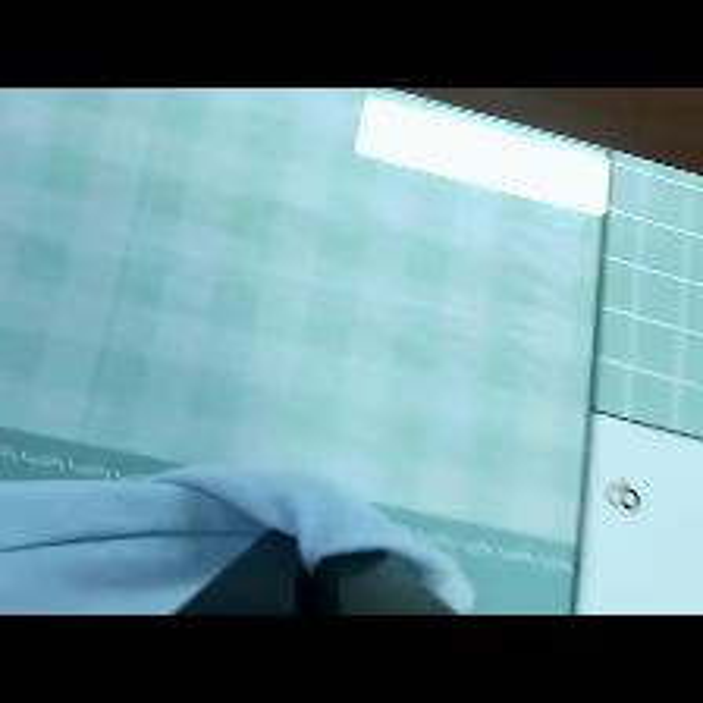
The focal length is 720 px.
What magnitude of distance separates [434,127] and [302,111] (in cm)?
12.2

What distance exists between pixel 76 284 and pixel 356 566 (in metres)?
0.47

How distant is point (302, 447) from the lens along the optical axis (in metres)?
0.58

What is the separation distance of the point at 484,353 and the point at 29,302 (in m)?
0.38

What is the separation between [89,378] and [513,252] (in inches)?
15.10

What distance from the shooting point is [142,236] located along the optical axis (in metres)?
0.59

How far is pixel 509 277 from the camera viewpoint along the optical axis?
64.3 cm

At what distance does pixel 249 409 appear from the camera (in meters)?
0.58

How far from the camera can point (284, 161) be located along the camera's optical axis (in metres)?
0.63

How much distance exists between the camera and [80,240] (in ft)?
1.90

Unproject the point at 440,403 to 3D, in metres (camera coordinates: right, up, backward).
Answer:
(0.114, -0.010, -0.606)

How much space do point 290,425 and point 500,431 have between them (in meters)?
0.18

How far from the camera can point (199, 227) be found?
60.1 cm

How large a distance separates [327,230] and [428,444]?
0.20m

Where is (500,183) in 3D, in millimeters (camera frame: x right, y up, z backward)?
(179, 190, -660)

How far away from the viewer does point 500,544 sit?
0.59 m

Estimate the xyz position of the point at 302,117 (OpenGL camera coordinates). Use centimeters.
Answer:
(-0.2, 24.3, -63.8)

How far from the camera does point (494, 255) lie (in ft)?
2.11
